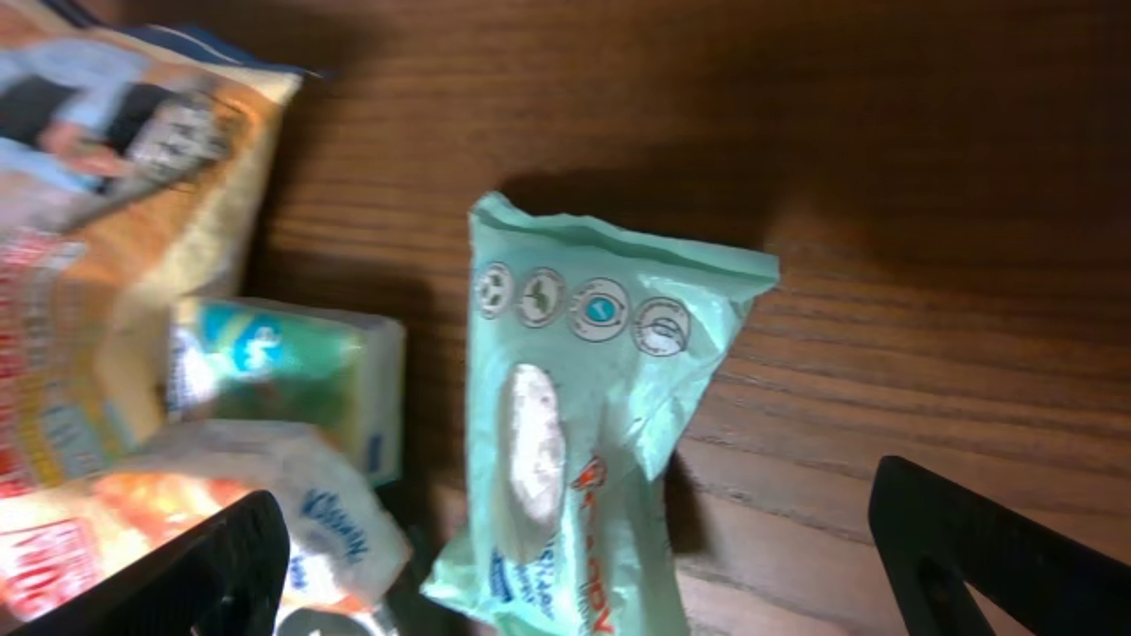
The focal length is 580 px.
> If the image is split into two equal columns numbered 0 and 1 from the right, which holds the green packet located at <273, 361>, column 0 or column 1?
column 1
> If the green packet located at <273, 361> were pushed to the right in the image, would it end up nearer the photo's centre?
yes
